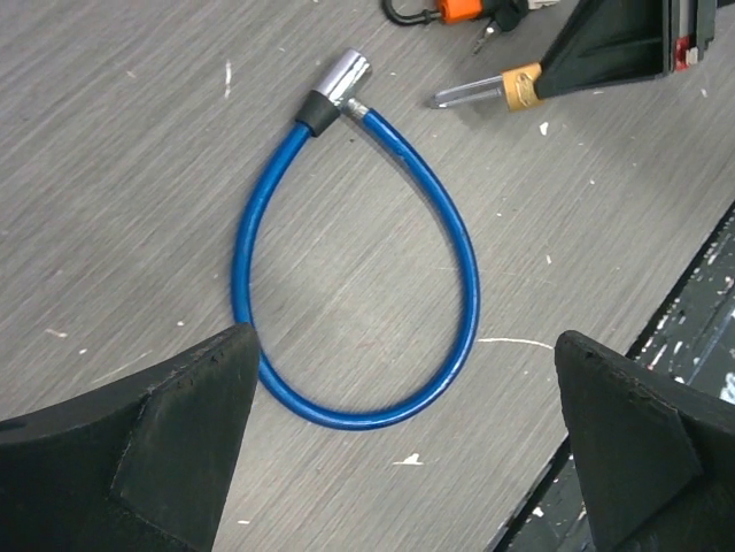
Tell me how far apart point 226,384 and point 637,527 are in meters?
0.096

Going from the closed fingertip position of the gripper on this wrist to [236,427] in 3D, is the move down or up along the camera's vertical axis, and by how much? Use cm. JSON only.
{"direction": "down", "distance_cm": 2.1}

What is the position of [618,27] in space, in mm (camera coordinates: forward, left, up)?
(291, -154, 153)

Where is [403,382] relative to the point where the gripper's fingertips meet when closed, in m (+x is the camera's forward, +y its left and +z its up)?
(0.214, -0.016, -0.059)

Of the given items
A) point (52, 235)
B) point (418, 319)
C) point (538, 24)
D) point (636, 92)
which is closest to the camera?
point (52, 235)

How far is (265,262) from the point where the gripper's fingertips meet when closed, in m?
0.206

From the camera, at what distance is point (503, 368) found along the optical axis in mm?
384

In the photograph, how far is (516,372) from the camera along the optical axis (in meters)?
0.387

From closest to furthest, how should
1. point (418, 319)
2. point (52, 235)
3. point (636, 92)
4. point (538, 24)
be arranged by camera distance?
1. point (52, 235)
2. point (418, 319)
3. point (538, 24)
4. point (636, 92)

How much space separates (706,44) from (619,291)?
205mm

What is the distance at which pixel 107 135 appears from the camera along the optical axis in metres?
0.314

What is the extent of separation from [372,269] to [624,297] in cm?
22.8

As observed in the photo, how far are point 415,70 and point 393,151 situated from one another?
6.3cm

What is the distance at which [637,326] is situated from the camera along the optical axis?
41.8 centimetres

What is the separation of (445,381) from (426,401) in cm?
2.0

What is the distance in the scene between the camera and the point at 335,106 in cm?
32.5

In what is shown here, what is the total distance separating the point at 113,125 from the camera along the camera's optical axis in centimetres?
31.5

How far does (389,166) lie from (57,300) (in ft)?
0.739

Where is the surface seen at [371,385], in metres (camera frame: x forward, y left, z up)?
(0.357, -0.004, -0.079)

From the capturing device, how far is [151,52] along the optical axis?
0.320 metres

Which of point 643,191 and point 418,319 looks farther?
point 643,191

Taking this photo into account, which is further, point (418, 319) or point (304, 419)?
point (418, 319)

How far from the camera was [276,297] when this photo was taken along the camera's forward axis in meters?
0.339

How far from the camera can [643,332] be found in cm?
42.7

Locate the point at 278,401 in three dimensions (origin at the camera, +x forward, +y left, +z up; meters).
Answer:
(0.334, 0.058, -0.083)

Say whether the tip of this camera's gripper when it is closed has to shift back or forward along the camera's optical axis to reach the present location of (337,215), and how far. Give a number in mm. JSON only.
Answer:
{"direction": "forward", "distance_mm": 201}

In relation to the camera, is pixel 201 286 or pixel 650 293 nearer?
pixel 201 286
